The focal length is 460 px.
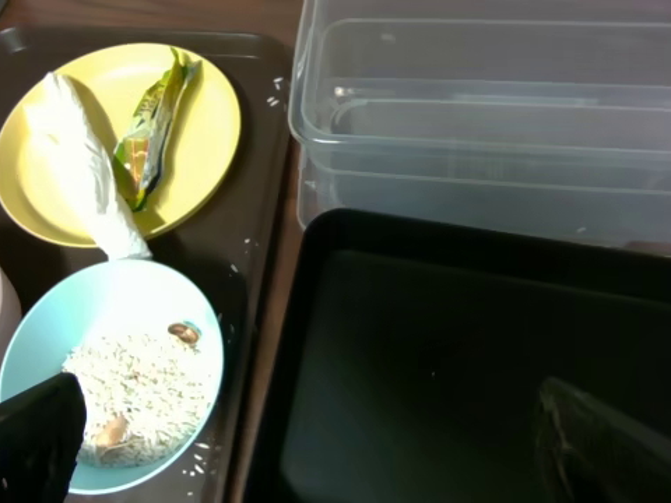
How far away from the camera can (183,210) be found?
0.309 meters

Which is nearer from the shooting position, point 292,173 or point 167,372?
point 167,372

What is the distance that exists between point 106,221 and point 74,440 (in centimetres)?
21.4

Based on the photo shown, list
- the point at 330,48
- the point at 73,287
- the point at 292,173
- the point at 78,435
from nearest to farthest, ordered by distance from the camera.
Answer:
the point at 78,435, the point at 73,287, the point at 330,48, the point at 292,173

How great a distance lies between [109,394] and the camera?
0.249m

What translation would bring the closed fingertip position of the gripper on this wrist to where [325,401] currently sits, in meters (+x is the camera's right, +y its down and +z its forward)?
(0.001, 0.054, 0.172)

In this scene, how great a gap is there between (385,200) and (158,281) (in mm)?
140

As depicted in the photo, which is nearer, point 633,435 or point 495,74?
point 633,435

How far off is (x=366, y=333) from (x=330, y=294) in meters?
0.034

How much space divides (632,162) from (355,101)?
19.9cm

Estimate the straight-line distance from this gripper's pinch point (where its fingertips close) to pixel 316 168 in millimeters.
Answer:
170

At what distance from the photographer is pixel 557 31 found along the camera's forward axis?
0.979ft

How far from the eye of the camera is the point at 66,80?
338mm

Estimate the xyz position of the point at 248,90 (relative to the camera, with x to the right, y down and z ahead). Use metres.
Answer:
(-0.071, -0.131, 0.364)

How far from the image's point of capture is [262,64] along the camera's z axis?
14.71 inches

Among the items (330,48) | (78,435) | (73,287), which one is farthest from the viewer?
(330,48)

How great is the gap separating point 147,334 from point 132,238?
6.0cm

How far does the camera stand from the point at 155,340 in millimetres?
271

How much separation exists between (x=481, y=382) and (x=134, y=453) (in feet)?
0.656

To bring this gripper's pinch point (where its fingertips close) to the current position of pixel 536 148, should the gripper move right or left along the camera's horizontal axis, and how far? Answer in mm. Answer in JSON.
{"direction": "right", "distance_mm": 99}

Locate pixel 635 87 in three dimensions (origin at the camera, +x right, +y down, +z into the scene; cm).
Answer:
(21.3, -11.7, 33.7)

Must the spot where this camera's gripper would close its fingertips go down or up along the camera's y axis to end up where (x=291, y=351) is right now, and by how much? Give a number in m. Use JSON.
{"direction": "down", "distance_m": 0.026}

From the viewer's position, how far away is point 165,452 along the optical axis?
0.242 metres

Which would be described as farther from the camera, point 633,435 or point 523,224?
point 523,224

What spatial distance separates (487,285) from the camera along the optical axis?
0.971 feet

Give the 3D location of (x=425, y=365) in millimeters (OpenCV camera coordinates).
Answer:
(53, 68, 276)

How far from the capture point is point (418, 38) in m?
0.306
